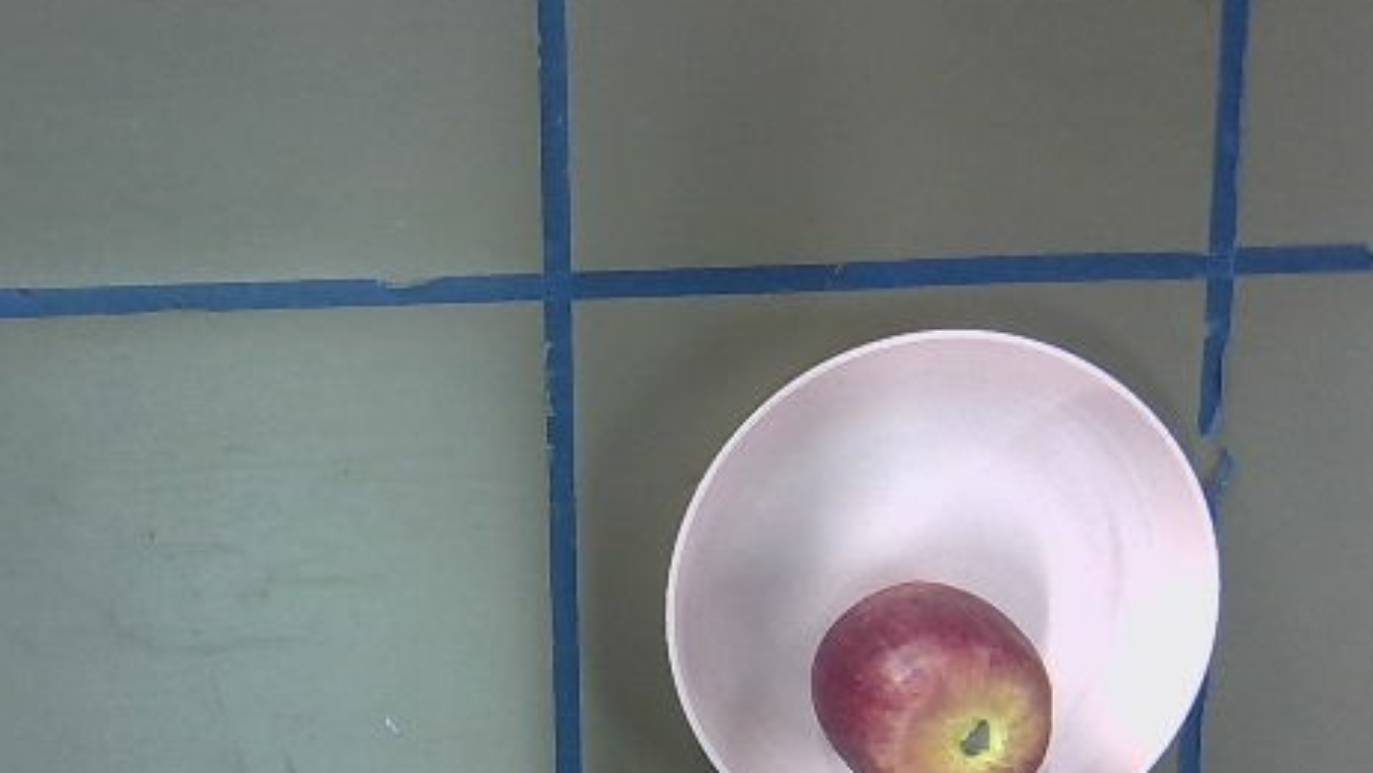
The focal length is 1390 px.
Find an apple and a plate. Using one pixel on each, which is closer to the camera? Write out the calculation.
Apple: pixel (931, 703), depth ~ 45.0 cm
Plate: pixel (961, 447), depth ~ 50.4 cm
Comparison: 45.0 < 50.4
Answer: apple
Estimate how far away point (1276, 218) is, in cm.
49.9
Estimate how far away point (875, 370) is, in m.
0.48
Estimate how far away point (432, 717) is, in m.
0.52
